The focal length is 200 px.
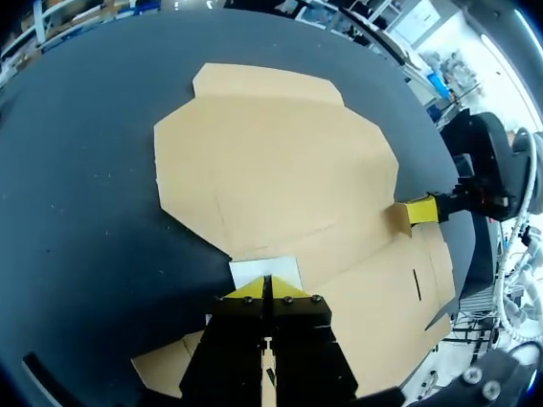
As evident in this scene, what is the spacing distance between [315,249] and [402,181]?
0.18m

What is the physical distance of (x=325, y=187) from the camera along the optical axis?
6.75 inches

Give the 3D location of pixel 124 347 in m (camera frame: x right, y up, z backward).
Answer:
(-0.096, -0.094, -0.079)

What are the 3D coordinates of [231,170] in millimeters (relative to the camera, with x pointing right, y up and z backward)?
(-29, 24, -143)

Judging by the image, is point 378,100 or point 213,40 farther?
point 378,100

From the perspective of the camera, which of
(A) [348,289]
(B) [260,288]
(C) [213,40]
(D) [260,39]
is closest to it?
(B) [260,288]

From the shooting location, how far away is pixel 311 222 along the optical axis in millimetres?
155

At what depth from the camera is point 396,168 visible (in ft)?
0.74

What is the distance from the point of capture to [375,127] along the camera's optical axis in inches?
9.43

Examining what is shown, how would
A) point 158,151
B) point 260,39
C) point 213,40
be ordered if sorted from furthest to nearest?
point 260,39, point 213,40, point 158,151

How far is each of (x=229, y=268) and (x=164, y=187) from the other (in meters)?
0.07

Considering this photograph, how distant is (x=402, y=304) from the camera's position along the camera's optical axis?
168 millimetres

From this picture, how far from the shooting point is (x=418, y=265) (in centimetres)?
19.4

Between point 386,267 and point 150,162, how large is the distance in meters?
0.23

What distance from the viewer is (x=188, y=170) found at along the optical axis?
0.13 metres

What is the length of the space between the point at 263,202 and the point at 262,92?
0.12 m

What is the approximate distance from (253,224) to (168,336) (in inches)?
3.82

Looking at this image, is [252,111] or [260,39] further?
[260,39]

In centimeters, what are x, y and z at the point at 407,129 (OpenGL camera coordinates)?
(26.1, 14.2, -30.4)

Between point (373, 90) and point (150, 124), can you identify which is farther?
point (373, 90)

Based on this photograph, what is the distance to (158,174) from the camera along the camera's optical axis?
4.64 inches

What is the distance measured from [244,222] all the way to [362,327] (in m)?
0.14

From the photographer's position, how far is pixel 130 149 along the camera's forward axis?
0.12 m
